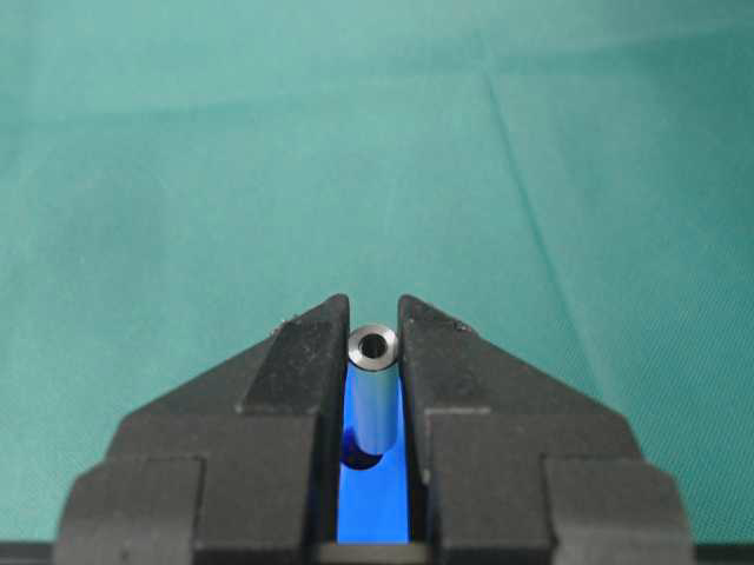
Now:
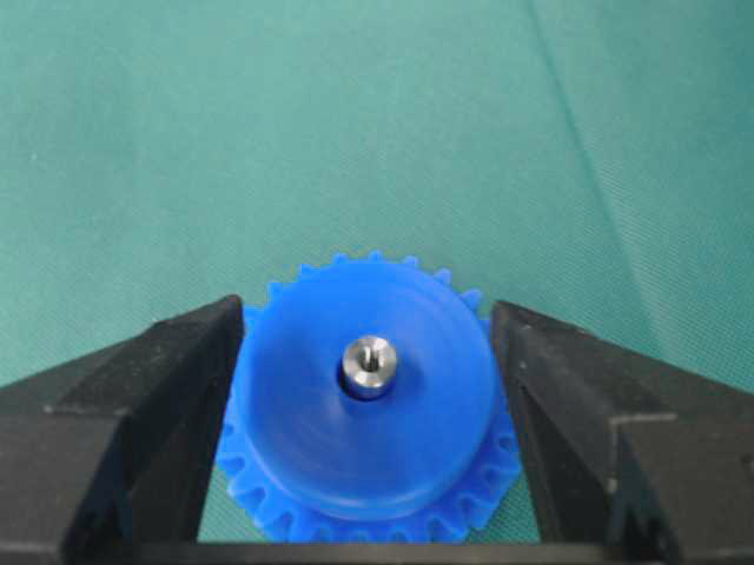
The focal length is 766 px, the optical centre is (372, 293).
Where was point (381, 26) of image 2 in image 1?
[376, 149]
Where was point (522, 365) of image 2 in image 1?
on the gripper
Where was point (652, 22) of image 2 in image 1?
[605, 147]
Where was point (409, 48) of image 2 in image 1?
[400, 169]
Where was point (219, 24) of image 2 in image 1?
[240, 147]
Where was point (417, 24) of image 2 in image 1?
[407, 148]
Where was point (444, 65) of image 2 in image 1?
[430, 183]
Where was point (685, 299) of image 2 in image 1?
[631, 385]
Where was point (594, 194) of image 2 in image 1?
[556, 295]
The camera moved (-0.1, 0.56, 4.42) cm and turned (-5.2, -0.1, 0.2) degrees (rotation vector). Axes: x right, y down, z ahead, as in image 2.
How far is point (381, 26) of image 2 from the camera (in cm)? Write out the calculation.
Same point in image 1: (376, 149)
Lens distortion: small
Without the rotation = (376, 149) rotated by (5.2, 0.1, -0.2) degrees = (377, 76)
Parallax in y = 76 - 26 = 50 px
Pixels from centre = 76 - 293 = -217 px
Depth = (focal length * move down - pixels from centre * move ahead) / parallax = (766 * 0.56 - (-217) * 4.42) / 50 = (428.96 - (-959.14)) / 50 = 1388.1 / 50 = 27.8 cm
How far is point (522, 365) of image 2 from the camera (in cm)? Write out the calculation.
Same point in image 1: it moves with the camera, so can't triangulate
Depth ≈ 14.1 cm
